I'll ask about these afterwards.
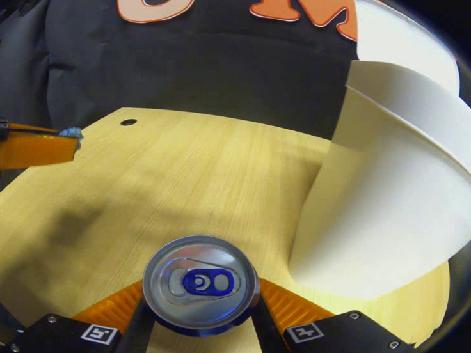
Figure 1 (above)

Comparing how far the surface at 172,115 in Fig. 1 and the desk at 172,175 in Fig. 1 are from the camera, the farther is the surface at 172,115 in Fig. 1.
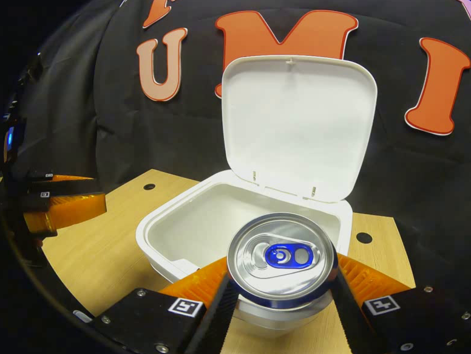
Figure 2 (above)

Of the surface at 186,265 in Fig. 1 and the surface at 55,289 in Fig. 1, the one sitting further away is the surface at 55,289 in Fig. 1.
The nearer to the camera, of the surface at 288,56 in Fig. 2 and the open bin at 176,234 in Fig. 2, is the surface at 288,56 in Fig. 2.
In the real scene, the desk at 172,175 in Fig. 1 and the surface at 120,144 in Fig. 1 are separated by 20.7 cm, point to point.
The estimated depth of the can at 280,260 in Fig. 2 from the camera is 10.7 cm.
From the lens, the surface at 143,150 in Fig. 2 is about 89.0 cm away.
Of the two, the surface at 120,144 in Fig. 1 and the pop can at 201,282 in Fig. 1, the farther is the surface at 120,144 in Fig. 1.
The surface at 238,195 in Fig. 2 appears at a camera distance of 28.5 cm.
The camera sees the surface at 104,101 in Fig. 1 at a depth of 70.7 cm.
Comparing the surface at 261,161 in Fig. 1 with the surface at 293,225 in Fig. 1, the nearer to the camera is the surface at 293,225 in Fig. 1.
